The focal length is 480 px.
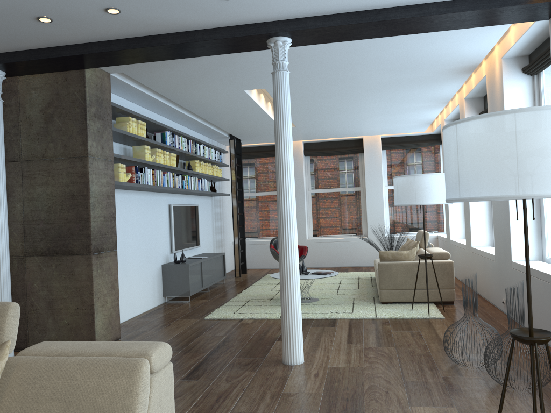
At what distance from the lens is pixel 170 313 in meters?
6.65

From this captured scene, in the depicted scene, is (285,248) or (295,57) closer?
(285,248)

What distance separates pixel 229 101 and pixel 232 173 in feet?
10.8

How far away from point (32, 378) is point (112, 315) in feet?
9.99

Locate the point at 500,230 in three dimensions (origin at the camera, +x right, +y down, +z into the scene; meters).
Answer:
(2.75, 0.29, 5.83)

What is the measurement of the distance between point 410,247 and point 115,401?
5929mm

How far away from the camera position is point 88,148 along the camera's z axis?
16.1ft

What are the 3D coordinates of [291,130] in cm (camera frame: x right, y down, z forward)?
(14, -68, 427)

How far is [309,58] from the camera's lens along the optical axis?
5.18m

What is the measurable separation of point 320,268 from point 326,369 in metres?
7.06

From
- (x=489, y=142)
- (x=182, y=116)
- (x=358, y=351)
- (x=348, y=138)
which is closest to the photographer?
(x=489, y=142)

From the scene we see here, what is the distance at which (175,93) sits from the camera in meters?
6.37

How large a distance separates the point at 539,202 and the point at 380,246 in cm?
572

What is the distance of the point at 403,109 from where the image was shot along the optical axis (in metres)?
8.08

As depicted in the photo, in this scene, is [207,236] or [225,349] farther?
[207,236]

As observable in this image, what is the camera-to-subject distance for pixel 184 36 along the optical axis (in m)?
4.26

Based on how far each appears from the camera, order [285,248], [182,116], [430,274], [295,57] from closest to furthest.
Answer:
[285,248] < [295,57] < [430,274] < [182,116]

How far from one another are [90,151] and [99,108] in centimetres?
53

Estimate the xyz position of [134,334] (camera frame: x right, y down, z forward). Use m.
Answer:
(-1.63, 1.49, 5.54)

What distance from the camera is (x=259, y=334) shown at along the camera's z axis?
5286 mm

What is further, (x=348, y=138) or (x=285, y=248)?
(x=348, y=138)

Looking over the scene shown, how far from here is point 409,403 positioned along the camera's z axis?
10.7ft

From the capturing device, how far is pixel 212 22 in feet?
13.4
